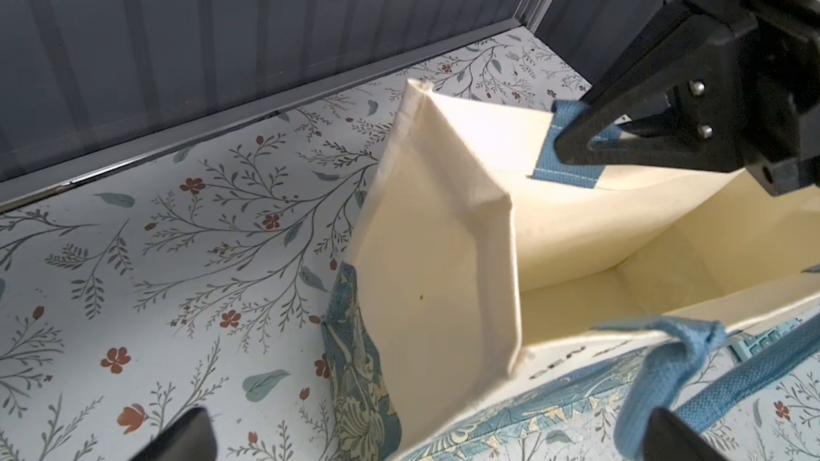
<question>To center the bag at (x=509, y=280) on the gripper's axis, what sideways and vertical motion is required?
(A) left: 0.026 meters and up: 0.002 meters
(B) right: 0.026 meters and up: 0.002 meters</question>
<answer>(B)</answer>
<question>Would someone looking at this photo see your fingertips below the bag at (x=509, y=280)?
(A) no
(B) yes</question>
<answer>(B)</answer>
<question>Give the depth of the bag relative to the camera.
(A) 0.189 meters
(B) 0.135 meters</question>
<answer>(B)</answer>
